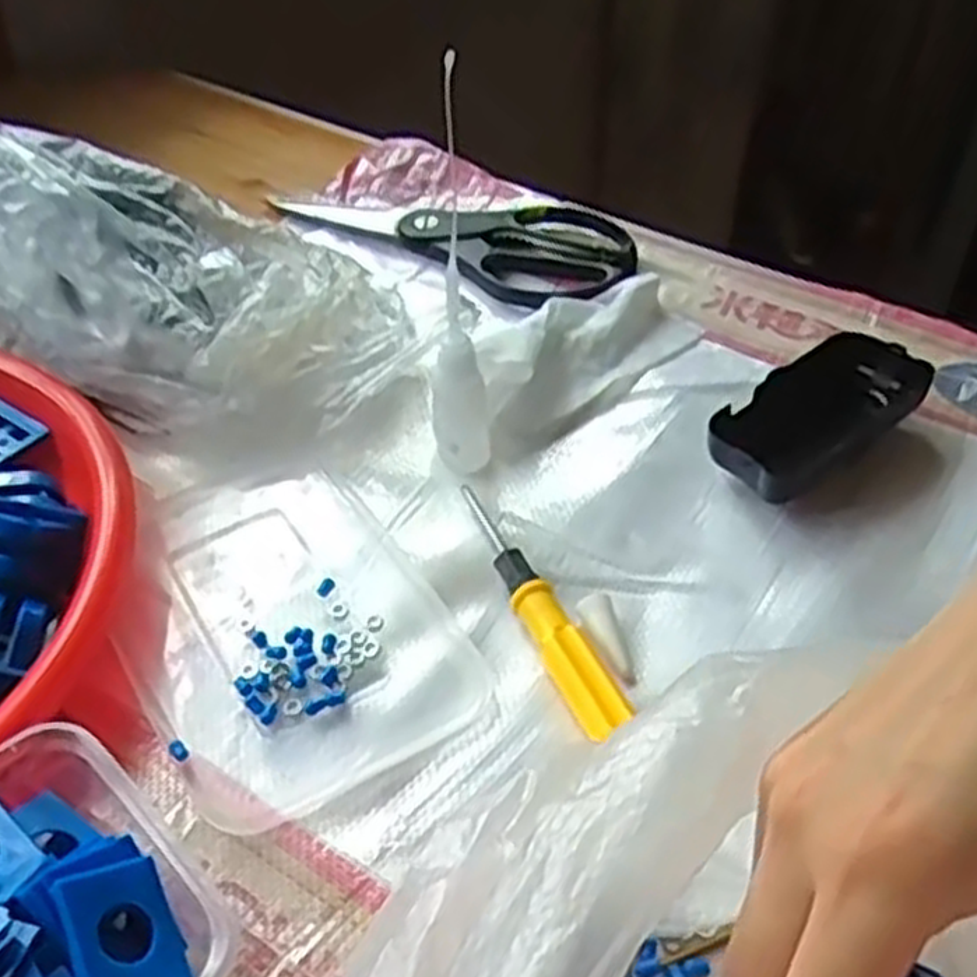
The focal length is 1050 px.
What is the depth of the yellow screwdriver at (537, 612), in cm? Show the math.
Edges: (465, 484), (614, 730)
Real size across the view: about 11.4 cm
Apparent size = sqrt((614 - 465)^2 + (730 - 484)^2) = 288 px
Depth = focal length * real size / apparent size = 1050 * 11.4 / 288 = 41.6 cm
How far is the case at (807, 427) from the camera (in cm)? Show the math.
Edges: (728, 472), (904, 347)
Real size across the view: about 9.8 cm
Apparent size = sqrt((904 - 728)^2 + (472 - 347)^2) = 216 px
Depth = focal length * real size / apparent size = 1050 * 9.8 / 216 = 47.6 cm
